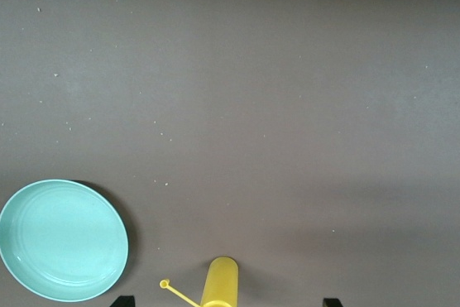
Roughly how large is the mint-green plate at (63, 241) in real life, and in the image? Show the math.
Physical size ≈ 19.8 cm
Opposite edges: (15, 193), (109, 287)
Apparent size = sqrt((109 - 15)^2 + (287 - 193)^2) = 133 px
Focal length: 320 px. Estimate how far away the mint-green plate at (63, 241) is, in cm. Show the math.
Distance = focal length * physical size / apparent size = 320 * 19.8 / 133 = 47.6 cm
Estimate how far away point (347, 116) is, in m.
0.48
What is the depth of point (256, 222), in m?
0.51
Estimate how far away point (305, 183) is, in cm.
49.9
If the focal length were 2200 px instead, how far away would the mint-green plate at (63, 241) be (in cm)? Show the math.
Distance = focal length * physical size / apparent size = 2200 * 19.8 / 133 = 327.5 cm
